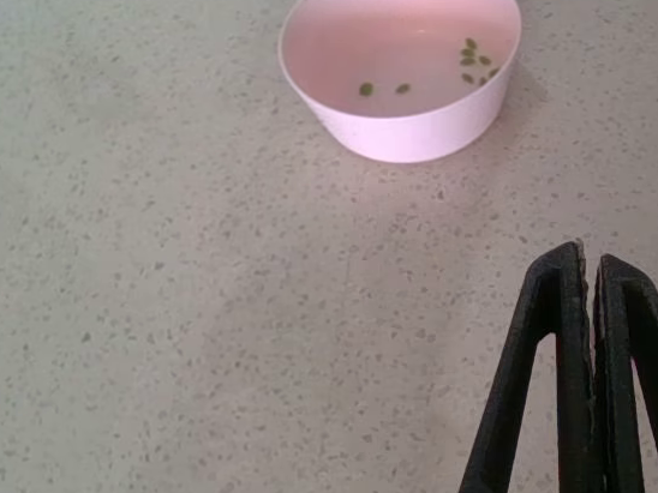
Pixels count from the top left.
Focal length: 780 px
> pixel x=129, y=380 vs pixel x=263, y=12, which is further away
pixel x=263, y=12
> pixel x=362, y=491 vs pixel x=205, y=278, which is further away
pixel x=205, y=278
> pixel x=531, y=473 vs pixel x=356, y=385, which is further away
pixel x=356, y=385
